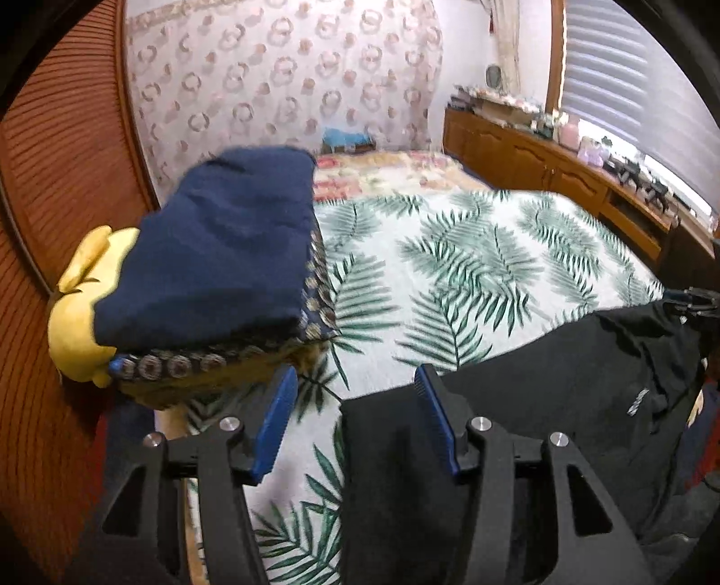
(1) distance camera point x=388, y=200
No need to be exact.
Solution: 15 in.
(2) I'd like the distance from the camera to point x=199, y=360. No need to be exact.
Solution: 5 in.
(3) Could you work out the distance between point x=388, y=200 and point x=497, y=230? No need to be exact.
Solution: 6 in.
(4) distance from camera to point x=497, y=230? No need to be exact.
Solution: 13 in.
(5) From the camera, how far is point x=429, y=85? No need to be exact.
Solution: 64 in.
